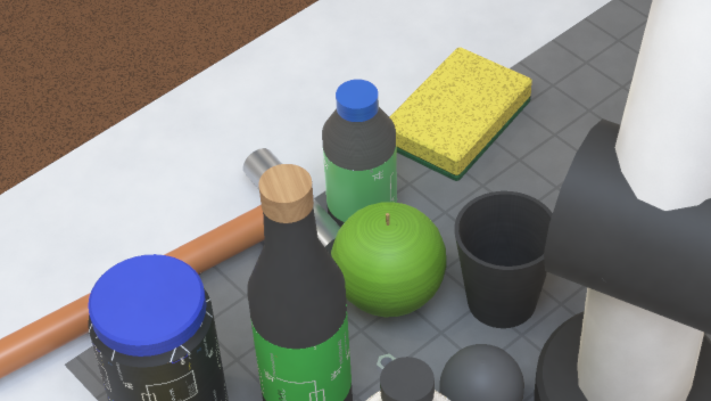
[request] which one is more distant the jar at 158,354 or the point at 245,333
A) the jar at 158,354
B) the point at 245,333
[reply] B
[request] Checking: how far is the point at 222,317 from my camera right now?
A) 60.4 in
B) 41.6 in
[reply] B
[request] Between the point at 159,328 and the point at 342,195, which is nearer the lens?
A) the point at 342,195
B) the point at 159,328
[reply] B
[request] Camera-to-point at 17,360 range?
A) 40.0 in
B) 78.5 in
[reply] A
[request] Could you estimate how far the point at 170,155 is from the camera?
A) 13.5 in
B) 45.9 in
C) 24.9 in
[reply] B
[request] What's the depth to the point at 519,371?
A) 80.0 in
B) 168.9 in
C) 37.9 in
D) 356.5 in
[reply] C
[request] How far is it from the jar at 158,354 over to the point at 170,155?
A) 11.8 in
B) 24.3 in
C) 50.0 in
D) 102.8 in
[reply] A
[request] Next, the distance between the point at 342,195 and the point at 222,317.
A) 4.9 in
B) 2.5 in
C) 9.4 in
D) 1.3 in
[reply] A
